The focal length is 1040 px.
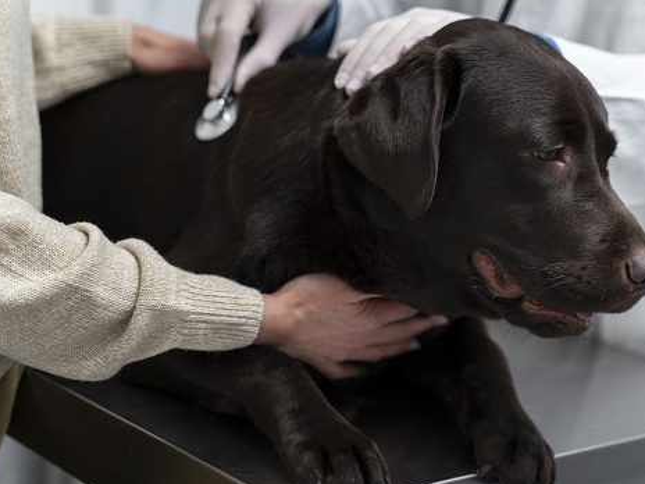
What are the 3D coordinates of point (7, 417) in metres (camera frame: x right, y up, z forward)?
(-0.32, -0.18, 1.05)

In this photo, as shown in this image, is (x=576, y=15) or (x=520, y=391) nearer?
(x=520, y=391)

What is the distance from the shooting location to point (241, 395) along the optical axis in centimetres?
95

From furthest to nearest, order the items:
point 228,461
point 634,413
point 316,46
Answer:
point 316,46, point 634,413, point 228,461

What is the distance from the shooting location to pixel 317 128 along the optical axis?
3.43ft

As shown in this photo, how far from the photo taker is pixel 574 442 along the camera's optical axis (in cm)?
102

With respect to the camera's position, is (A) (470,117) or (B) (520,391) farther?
(B) (520,391)

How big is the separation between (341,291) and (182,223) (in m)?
0.22

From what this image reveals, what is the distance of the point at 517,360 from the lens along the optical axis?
136 cm

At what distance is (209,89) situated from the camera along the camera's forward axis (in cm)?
121

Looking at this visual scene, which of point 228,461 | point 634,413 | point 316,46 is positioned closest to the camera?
point 228,461

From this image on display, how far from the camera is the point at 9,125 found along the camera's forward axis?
36.7 inches

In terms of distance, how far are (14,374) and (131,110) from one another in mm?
384

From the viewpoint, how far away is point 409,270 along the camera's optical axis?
40.0 inches

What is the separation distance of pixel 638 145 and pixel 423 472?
21.0 inches

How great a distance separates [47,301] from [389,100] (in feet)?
1.12

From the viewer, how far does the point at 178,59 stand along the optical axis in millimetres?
1377

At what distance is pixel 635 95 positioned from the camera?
1198 mm

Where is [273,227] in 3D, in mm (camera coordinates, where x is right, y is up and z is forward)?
(-48, 14, 1024)

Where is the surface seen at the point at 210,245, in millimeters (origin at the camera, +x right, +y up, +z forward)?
(-114, -4, 1068)

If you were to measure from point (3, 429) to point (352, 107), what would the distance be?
47 centimetres

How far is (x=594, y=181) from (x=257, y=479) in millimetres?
396

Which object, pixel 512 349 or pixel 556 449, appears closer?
pixel 556 449
